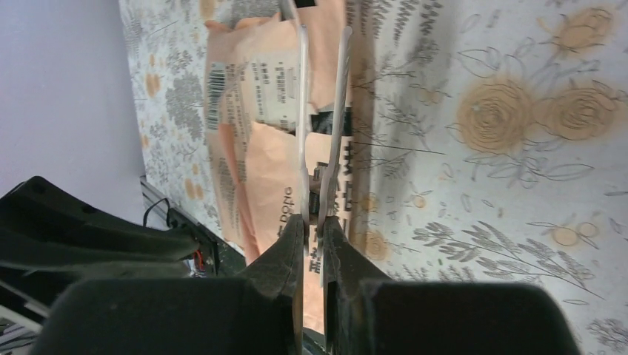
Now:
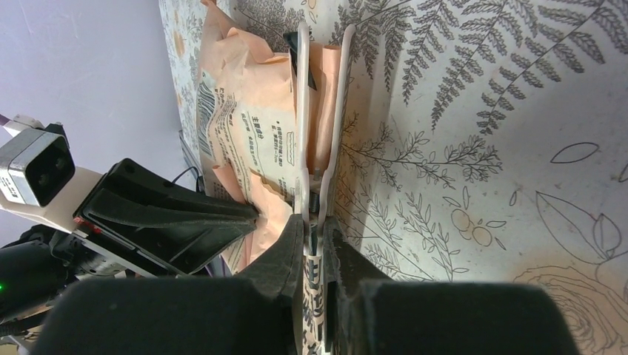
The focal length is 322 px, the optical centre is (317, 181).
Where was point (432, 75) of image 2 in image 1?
[392, 14]
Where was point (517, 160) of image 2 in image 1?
[447, 39]
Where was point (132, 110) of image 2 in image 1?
[93, 156]
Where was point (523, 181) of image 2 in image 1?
[452, 49]
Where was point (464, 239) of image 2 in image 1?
[428, 105]
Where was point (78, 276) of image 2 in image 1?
hidden
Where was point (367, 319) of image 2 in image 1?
on the gripper
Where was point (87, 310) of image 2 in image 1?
on the gripper
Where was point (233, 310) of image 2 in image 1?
on the gripper
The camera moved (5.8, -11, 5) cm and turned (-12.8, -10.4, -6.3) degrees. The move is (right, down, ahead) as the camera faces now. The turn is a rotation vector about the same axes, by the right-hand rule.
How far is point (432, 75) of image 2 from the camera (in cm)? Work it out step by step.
Match in image 1: (392, 14)
Lens distortion: small
With the camera's turn undone = (392, 14) rotated by (12.8, 10.4, 6.3) degrees = (504, -93)
Disparity in y = -93 − 75 = -168 px
Pixels from centre = -93 − 181 = -274 px
Depth = (focal length × move down − pixels from centre × move ahead) / disparity = (322 × (-11) − (-274) × 5) / (-168) = (-3542 − (-1370)) / (-168) = -2172 / (-168) = 12.9 cm
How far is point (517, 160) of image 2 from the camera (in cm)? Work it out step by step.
Match in image 1: (447, 39)
Lens distortion: small
With the camera's turn undone = (447, 39) rotated by (12.8, 10.4, 6.3) degrees = (571, -58)
Disparity in y = -58 − 160 = -218 px
Pixels from centre = -58 − 181 = -239 px
Depth = (focal length × move down − pixels from centre × move ahead) / disparity = (322 × (-11) − (-239) × 5) / (-218) = (-3542 − (-1195)) / (-218) = -2347 / (-218) = 10.8 cm
